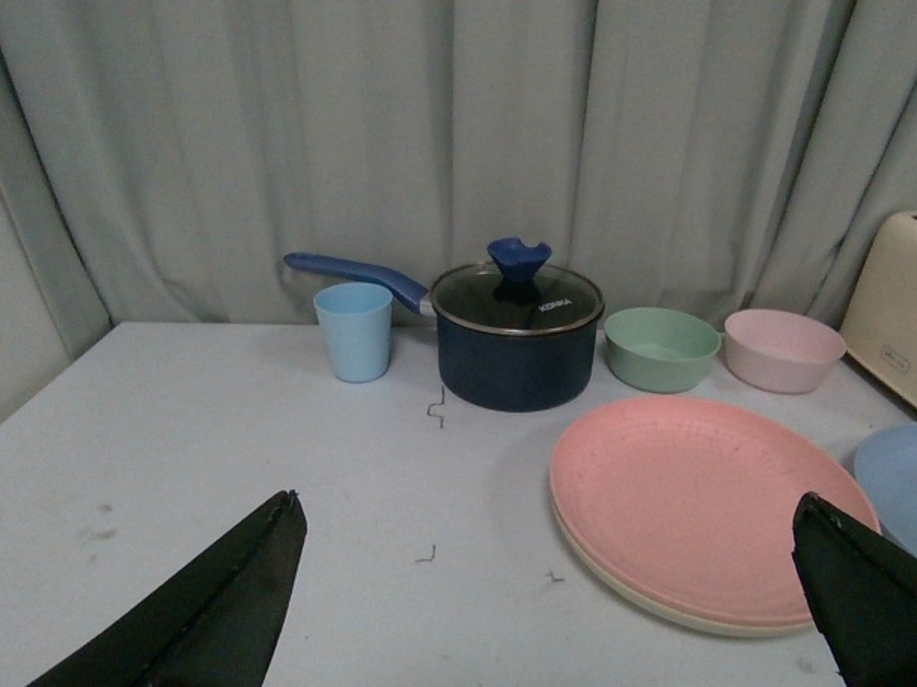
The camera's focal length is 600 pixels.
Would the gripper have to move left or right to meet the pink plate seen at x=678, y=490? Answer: Right.
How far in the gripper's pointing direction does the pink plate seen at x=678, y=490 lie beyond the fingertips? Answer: 281 millimeters.
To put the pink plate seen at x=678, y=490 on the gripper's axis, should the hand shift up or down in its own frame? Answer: Down.
